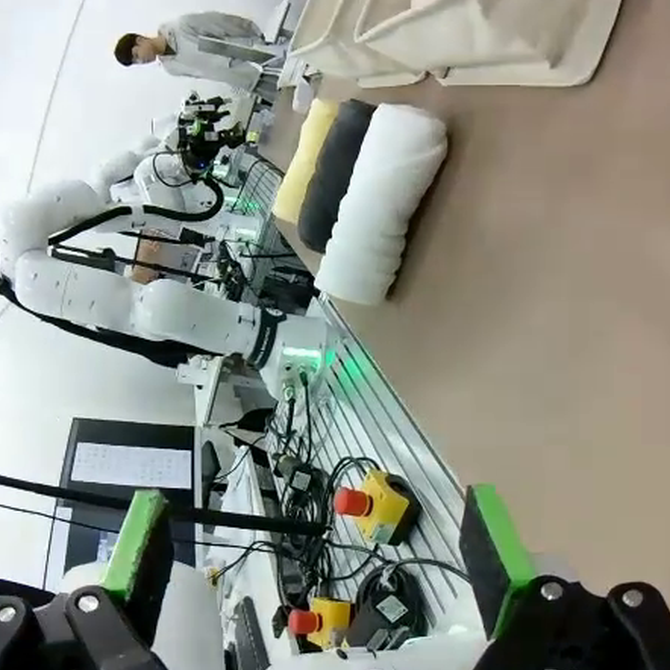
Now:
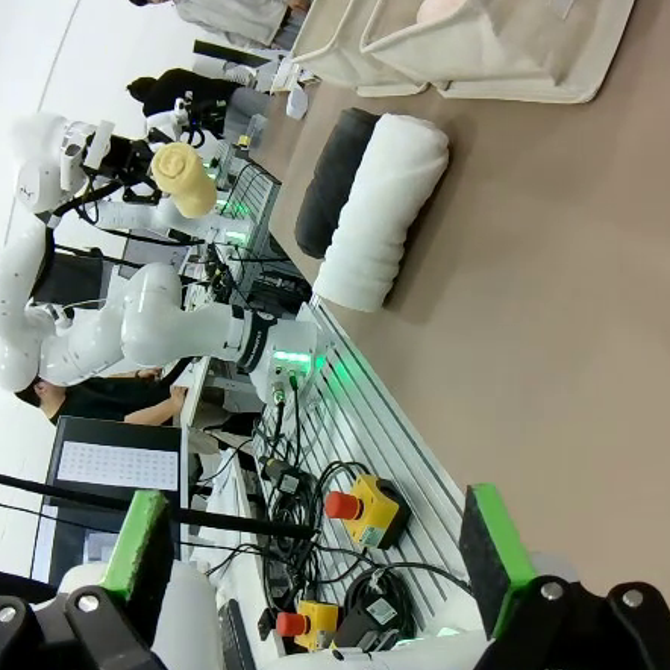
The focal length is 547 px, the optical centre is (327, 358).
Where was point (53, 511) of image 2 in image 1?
[67, 514]
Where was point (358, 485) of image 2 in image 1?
[368, 481]
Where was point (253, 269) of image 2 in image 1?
[265, 265]
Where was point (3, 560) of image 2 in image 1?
[17, 564]
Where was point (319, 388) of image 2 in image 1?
[329, 384]
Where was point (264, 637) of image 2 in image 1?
[278, 635]
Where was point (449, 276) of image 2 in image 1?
[450, 267]
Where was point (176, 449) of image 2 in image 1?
[189, 447]
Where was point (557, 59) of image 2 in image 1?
[551, 42]
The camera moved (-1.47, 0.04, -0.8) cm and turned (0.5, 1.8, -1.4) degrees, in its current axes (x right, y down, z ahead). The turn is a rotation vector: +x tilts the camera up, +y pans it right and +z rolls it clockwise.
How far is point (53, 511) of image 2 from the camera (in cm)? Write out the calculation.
Match in image 1: (67, 514)
Lens distortion: too large to triangulate
Depth by eye ≈ 123.6 cm
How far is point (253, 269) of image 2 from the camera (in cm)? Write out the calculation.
Match in image 1: (265, 265)
Lens distortion: small
Without the rotation = (265, 265) rotated by (-0.5, -1.8, 1.4) degrees = (250, 268)
Parallax in x = 250 − 253 = -3 px, too small to triangulate
Depth by eye ≈ 224.0 cm
